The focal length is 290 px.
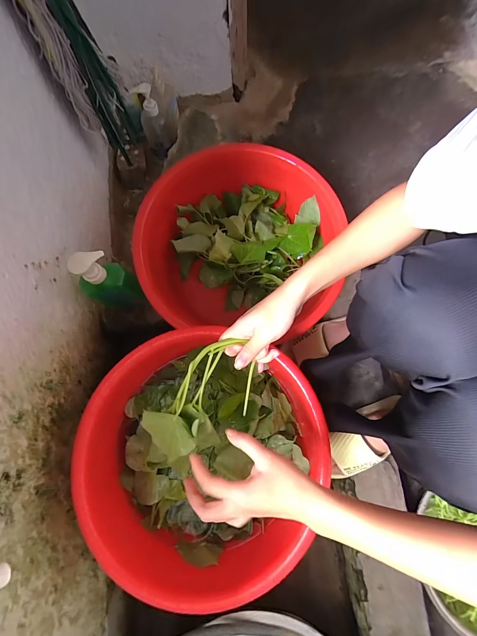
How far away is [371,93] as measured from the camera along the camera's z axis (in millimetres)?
925

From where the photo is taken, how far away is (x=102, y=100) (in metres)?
0.601

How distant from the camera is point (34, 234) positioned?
0.475 m

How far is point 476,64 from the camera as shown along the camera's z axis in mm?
910

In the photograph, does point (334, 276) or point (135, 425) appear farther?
point (135, 425)

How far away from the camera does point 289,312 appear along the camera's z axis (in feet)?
1.080

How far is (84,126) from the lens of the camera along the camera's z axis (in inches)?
24.57

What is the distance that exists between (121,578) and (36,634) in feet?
0.523

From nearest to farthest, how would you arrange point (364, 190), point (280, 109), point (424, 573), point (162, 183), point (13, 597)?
point (424, 573) → point (13, 597) → point (162, 183) → point (364, 190) → point (280, 109)

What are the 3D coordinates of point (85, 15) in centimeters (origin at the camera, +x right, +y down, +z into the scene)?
(-36.5, -72.3, 69.2)

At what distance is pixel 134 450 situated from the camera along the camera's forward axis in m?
0.475

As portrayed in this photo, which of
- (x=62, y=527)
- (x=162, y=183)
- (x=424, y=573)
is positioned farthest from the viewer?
(x=162, y=183)

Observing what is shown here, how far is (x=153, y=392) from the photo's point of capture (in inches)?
19.58

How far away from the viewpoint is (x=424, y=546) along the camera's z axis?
0.250 metres

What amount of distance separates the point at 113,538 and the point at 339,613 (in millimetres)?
561

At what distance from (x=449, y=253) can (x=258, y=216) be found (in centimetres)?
44.4

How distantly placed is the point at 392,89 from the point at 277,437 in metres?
1.114

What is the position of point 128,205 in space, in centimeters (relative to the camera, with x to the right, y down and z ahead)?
(-32.8, -33.4, 86.0)

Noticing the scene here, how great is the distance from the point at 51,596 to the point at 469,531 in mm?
552

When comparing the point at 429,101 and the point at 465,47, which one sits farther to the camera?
the point at 465,47

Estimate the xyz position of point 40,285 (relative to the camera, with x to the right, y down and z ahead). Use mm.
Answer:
(-325, -54, 474)

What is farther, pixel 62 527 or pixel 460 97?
pixel 460 97

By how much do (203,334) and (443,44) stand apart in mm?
1359
